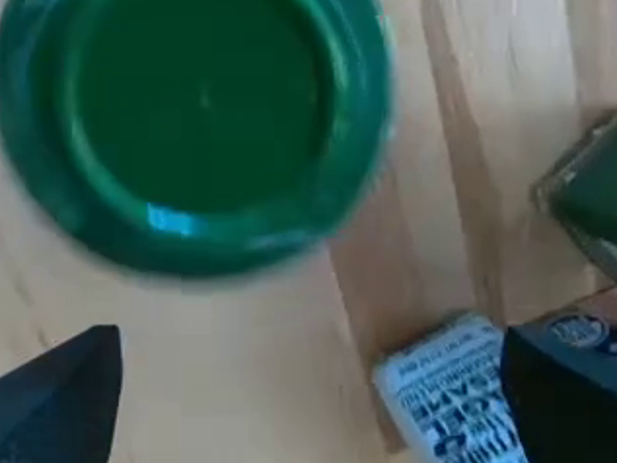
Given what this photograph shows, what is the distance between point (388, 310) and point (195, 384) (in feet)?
0.225

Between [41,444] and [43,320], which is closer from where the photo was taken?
[41,444]

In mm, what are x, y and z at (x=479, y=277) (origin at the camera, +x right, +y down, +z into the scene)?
(57, 16, 217)

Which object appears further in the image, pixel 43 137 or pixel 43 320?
pixel 43 320

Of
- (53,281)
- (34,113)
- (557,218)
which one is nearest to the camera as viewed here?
(34,113)

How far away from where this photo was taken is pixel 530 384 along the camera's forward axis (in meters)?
0.098

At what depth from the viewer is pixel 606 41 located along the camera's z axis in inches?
7.83

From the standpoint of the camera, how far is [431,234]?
20.7cm

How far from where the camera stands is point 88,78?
0.064 metres

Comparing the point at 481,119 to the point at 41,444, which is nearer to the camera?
the point at 41,444

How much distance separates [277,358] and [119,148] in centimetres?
15.1

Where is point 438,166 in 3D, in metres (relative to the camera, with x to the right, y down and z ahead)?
(0.040, -0.020, 0.199)

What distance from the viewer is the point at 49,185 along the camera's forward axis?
68 mm

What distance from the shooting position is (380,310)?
0.696ft

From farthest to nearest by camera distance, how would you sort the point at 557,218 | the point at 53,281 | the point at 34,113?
the point at 557,218, the point at 53,281, the point at 34,113

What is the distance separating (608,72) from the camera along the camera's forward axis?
0.202 metres

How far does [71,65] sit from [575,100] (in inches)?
6.99

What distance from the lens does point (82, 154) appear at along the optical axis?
0.066 m

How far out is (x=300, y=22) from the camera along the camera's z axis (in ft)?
0.225

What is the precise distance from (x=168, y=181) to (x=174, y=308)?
0.130m

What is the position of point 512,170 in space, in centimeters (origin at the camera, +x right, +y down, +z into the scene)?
(6.4, -1.9, 20.6)

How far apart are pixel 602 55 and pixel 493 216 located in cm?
5.8

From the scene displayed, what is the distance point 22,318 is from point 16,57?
5.53 inches
